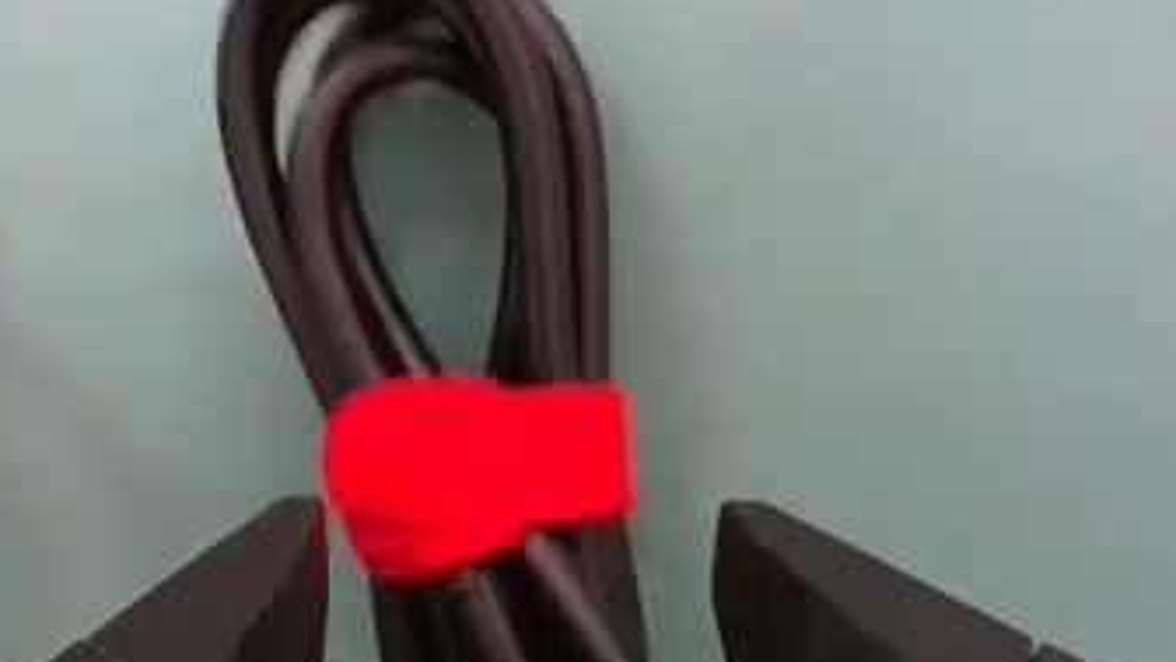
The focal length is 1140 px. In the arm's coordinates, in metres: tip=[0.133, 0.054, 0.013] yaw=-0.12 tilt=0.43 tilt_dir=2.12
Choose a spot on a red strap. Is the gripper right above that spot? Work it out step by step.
Red strap: pixel (470, 460)
Going straight down, the gripper lands at: (545, 532)
Error right in the image ≈ -0.008 m
Error up in the image ≈ 0.007 m
Image right, in the arm's axes = (cos(yaw), sin(yaw)) = (cos(-0.12), sin(-0.12)) = (0.993, -0.120)
Image up, in the arm's axes = (-sin(yaw), cos(yaw)) = (0.120, 0.993)
Move = error right × image right + error up × image up = -0.008 × (0.993, -0.120) + 0.007 × (0.120, 0.993) = (-0.007, 0.008) m
New position = tip + move = (0.133, 0.054) + (-0.007, 0.008) = (0.126, 0.062) m
Distance to move = √((-0.007)² + 0.008²) = 0.011 m
Lined up (within 0.02 m)? 0.011 < 0.02, so yes
